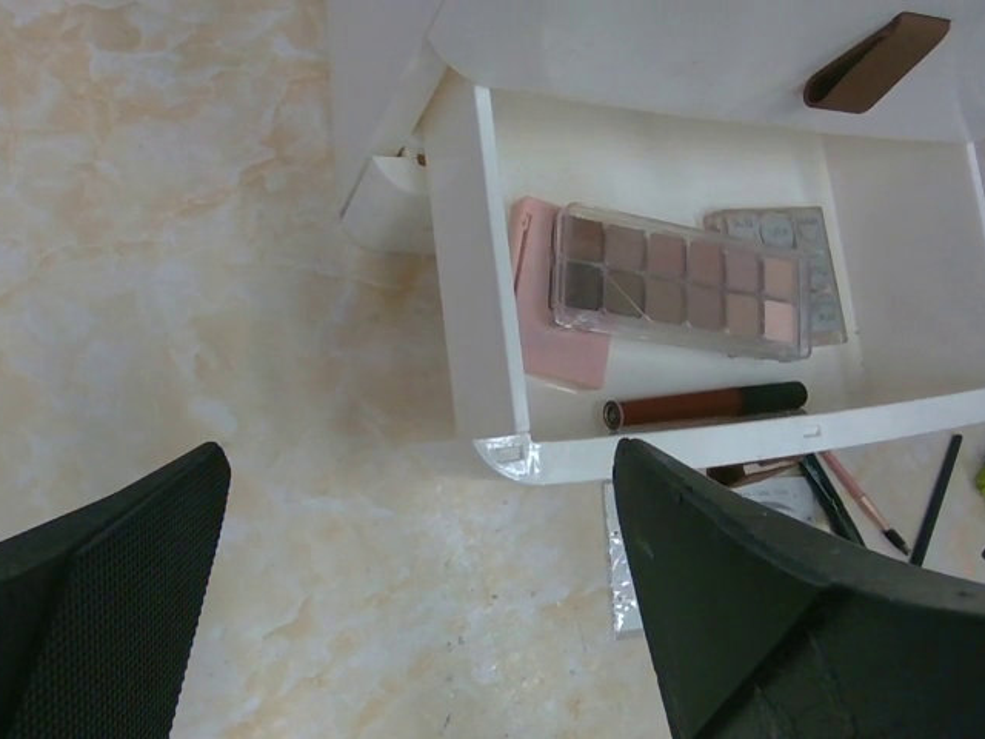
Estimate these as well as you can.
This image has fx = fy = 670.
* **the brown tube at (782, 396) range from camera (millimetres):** 310
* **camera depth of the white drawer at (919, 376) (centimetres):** 32
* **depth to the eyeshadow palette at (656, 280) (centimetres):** 29
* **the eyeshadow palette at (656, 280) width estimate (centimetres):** 5
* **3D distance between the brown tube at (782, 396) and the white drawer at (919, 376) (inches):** 3
